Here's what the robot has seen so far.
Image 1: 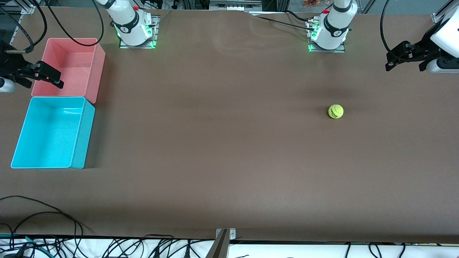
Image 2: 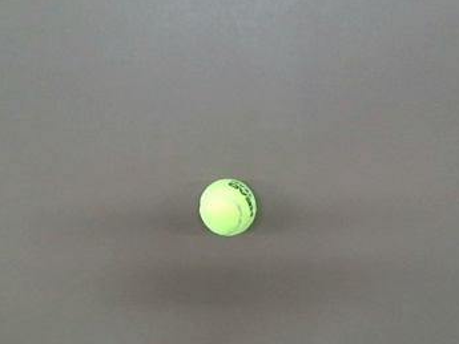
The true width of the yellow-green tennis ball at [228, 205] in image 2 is 6.7 cm.
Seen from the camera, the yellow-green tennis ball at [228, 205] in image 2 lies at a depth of 58.1 cm.
